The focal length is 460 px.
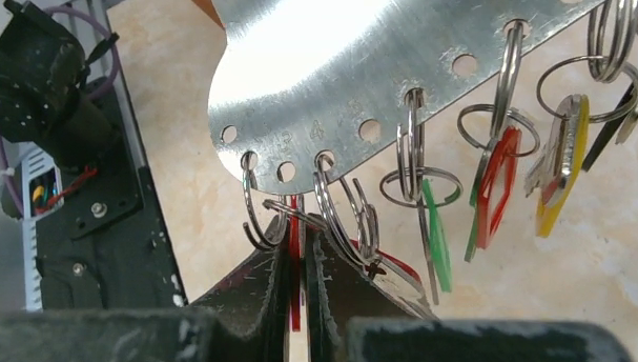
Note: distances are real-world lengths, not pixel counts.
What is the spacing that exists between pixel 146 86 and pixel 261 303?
0.473 meters

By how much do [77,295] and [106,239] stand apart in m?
0.051

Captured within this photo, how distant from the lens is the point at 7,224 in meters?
0.434

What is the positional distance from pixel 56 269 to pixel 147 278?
90 mm

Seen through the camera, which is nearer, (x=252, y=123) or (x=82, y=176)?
(x=252, y=123)

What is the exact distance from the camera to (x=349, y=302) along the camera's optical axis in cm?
8.0

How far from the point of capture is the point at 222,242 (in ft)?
1.218

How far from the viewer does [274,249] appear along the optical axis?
10.8 cm

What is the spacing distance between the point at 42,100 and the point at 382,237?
279 millimetres

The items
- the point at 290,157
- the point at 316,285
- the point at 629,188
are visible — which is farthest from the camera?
the point at 629,188

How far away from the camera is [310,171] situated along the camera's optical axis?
10.9 cm

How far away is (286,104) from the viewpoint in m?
0.110

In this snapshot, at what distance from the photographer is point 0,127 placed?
360 millimetres

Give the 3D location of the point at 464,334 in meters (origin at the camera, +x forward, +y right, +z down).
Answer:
(0.033, 0.010, 0.011)

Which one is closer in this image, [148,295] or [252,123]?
[252,123]

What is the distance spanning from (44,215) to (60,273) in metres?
0.075

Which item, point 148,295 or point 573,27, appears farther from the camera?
point 573,27

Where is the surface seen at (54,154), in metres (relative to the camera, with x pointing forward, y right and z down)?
(0.412, -0.244, -0.025)

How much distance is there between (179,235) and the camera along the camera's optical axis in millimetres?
385

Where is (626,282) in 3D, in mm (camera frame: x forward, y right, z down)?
(285, 192, 63)

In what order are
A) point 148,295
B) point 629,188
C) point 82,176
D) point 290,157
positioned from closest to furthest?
point 290,157 → point 629,188 → point 148,295 → point 82,176

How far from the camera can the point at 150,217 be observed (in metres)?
0.401

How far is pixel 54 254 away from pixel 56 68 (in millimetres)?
162
